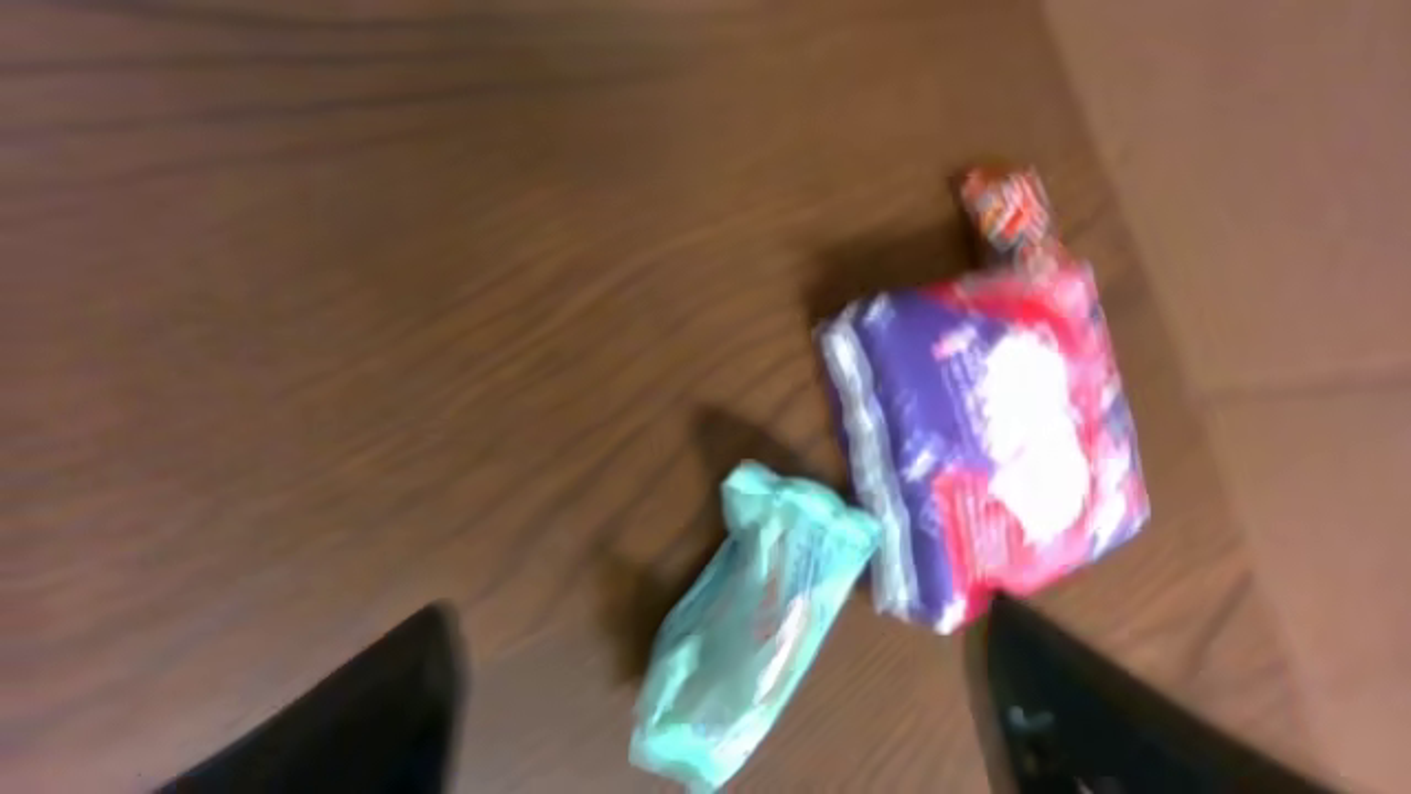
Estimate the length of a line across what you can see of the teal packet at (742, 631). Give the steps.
Actual size ≈ 5.5 cm
Edge pixels: (679, 602), (809, 662)
Size in pixels = √((809 − 679)² + (662 − 602)²) = 143 px
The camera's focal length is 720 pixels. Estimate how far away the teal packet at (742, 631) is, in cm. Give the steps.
Distance from the camera = focal length × actual size ÷ size in pixels = 720 × 5.5 ÷ 143 = 27.7 cm
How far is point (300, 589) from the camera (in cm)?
23.4
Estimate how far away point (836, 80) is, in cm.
34.9
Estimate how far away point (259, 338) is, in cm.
23.7
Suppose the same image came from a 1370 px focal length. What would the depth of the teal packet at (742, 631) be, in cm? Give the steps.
Distance from the camera = focal length × actual size ÷ size in pixels = 1370 × 5.5 ÷ 143 = 52.7 cm
